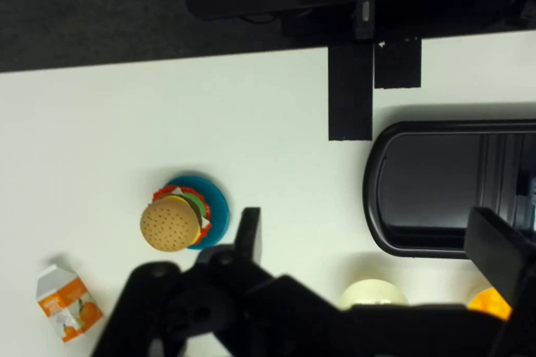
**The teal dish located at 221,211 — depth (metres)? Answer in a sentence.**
Seen from the camera, the teal dish located at 221,211 lies at a depth of 0.48 m.

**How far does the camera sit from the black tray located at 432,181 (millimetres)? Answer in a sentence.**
In camera coordinates, the black tray located at 432,181 has a depth of 437 mm.

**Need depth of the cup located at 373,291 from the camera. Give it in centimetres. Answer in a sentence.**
Relative to the camera, the cup located at 373,291 sits at a depth of 46 cm.

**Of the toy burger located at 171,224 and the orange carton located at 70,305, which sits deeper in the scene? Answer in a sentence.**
Depth comparison of the toy burger located at 171,224 and the orange carton located at 70,305: the farther is the orange carton.

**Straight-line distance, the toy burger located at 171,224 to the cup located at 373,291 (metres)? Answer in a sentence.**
The straight-line distance between the toy burger located at 171,224 and the cup located at 373,291 is 0.25 m.

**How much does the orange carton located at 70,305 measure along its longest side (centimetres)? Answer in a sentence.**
The physical length of the orange carton located at 70,305 comes to roughly 11 cm.

